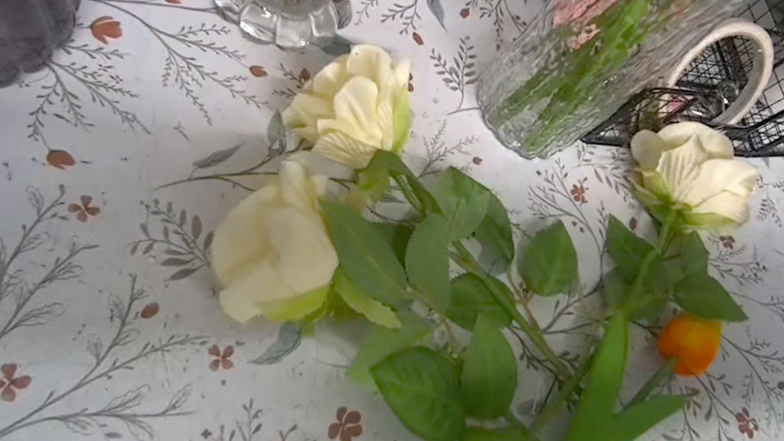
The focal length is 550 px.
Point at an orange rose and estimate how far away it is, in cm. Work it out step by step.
Position in the image: (689, 337)
Opposite edges: (680, 375), (695, 316)
Apparent size = sqrt((695 - 680)^2 + (375 - 316)^2) = 61 px
Real size: about 3.5 cm
Depth = focal length * real size / apparent size = 550 * 3.5 / 61 = 31.6 cm
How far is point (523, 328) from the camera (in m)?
0.320
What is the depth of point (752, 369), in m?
0.389
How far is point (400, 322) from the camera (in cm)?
27.0
